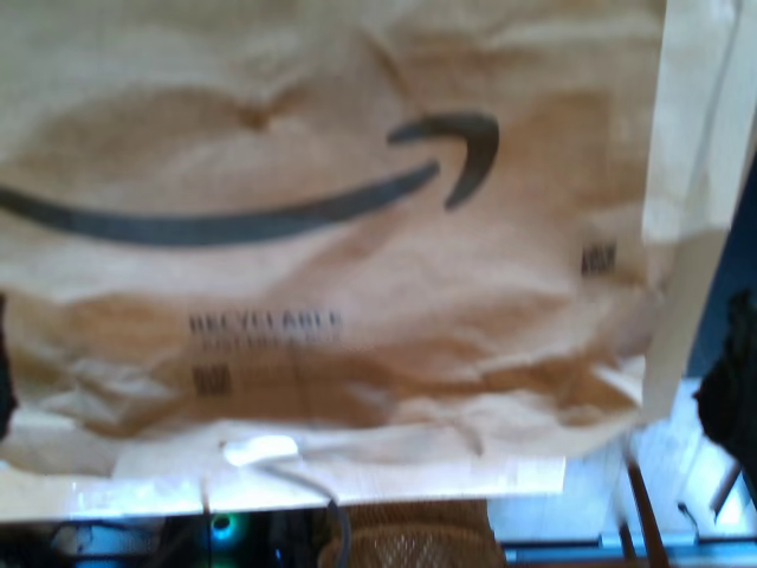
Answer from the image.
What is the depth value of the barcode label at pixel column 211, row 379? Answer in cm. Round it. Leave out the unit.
47
